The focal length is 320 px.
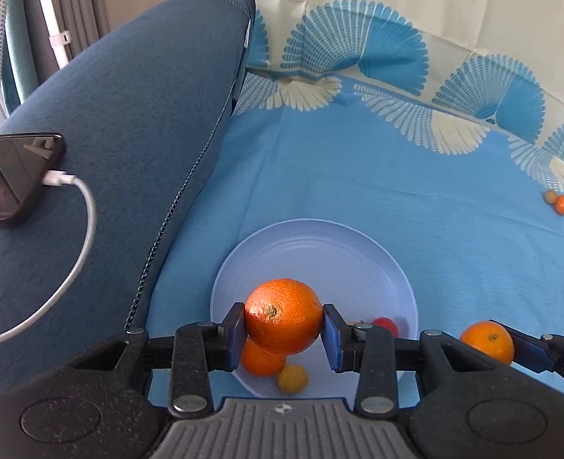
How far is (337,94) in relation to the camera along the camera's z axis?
20.31 inches

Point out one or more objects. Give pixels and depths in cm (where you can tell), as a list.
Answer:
- phone (4, 179)
- red tomato (385, 325)
- small yellow fruit (293, 378): 25.0 cm
- pale plate (316, 248): 33.6 cm
- blue cushion (124, 141): 23.9 cm

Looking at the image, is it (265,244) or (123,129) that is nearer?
(123,129)

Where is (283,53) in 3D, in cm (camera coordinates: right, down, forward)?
(0.1, -30.3, 49.0)

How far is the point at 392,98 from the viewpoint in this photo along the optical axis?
51.3 cm

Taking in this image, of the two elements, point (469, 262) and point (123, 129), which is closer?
point (123, 129)

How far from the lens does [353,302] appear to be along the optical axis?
308mm

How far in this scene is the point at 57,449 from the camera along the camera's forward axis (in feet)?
0.124

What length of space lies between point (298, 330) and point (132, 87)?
0.891ft

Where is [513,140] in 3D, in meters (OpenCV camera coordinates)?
(0.451, -0.176, 0.483)

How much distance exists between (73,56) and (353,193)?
0.659 m

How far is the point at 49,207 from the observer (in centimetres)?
16.8

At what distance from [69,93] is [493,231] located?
0.546 m

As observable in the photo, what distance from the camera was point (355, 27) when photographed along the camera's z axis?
1.473 feet

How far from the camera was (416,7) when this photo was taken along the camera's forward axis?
0.404 meters

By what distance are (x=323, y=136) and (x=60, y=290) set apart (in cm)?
40.6

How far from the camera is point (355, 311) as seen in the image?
11.92 inches

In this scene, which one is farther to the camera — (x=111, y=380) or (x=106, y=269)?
(x=106, y=269)
